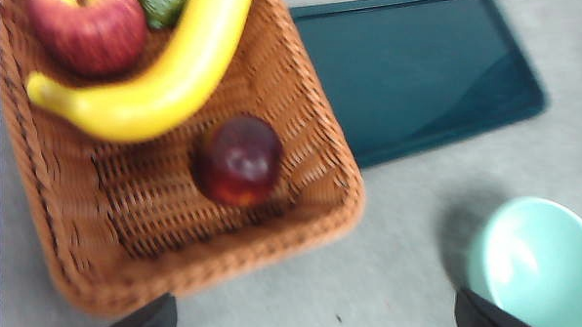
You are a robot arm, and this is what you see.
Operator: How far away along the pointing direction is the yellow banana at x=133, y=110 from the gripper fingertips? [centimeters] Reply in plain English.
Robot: Along the gripper's pointing direction, the yellow banana at x=133, y=110 lies ahead of the fingertips by 18.4 centimeters.
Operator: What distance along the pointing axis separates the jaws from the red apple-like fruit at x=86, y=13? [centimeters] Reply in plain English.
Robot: The remaining forward travel before the fingers are even with the red apple-like fruit at x=86, y=13 is 19.1 centimeters.
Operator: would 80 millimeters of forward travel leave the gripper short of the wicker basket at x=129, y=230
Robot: Yes
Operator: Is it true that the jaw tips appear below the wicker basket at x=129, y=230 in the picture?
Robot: Yes.
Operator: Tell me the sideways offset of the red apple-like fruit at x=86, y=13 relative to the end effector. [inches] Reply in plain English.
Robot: Lining my fingers up with the red apple-like fruit at x=86, y=13 takes a sideways move of 5.6 inches to the left.
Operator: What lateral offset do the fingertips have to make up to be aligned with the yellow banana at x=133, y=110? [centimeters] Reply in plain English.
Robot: In the left-right direction, the yellow banana at x=133, y=110 is displaced from the claw by 12.0 centimeters to the left.
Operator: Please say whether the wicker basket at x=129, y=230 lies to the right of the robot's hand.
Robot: No
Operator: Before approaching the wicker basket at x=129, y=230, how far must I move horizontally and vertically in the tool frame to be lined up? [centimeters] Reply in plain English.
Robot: In the tool frame, pointing the fingers straight at the wicker basket at x=129, y=230 calls for a shift of 13.0 centimeters to the left and 5.8 centimeters down.
